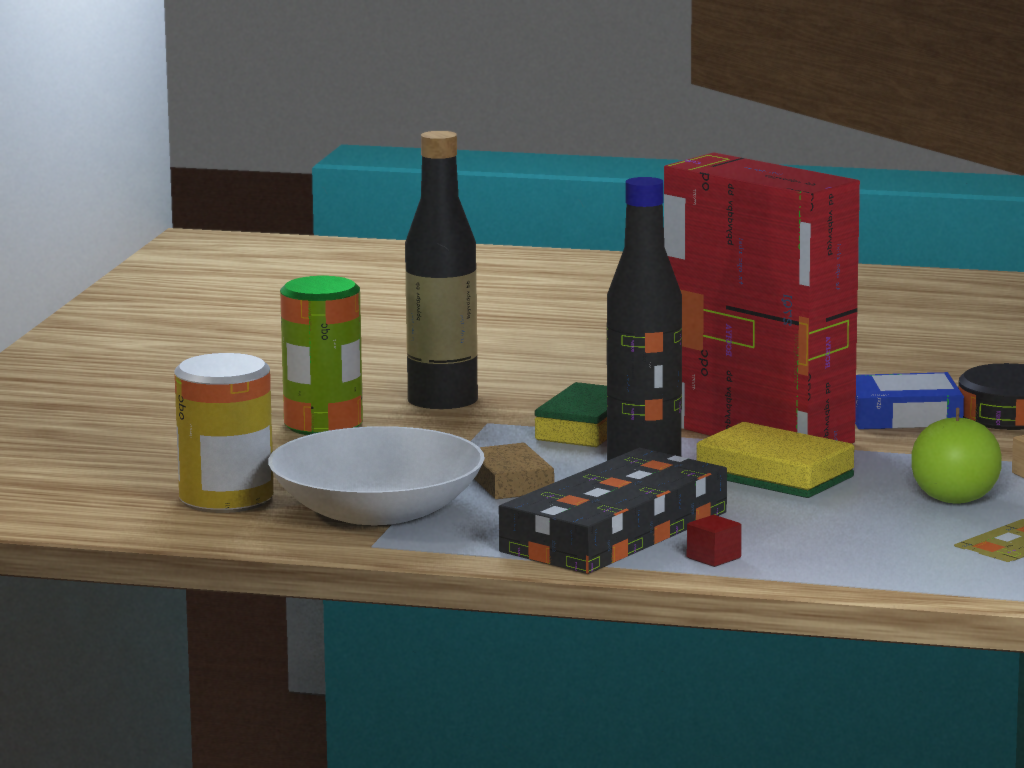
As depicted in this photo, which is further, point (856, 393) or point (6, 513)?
point (856, 393)

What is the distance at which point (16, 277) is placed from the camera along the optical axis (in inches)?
128.49

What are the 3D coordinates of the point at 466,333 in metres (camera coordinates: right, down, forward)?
(-0.038, -0.043, 3.047)

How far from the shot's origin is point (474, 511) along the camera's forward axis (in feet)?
9.17

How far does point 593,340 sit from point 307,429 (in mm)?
373

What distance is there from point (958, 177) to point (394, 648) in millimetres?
872

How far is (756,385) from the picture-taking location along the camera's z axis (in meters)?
2.93

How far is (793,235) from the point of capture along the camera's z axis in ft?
9.40

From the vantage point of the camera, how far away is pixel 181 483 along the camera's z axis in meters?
2.81

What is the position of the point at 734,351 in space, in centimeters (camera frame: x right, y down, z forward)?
(18.1, -2.6, 293.6)

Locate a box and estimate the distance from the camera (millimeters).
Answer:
[513, 471], 2821 millimeters

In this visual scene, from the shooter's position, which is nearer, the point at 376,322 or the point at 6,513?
the point at 6,513

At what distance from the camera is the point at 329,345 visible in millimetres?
2962

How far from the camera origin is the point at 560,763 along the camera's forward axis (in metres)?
4.27

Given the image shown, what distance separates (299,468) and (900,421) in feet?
1.70

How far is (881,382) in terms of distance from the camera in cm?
302.6

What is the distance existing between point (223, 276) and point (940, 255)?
90.4 cm

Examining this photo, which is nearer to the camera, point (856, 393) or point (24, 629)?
point (856, 393)
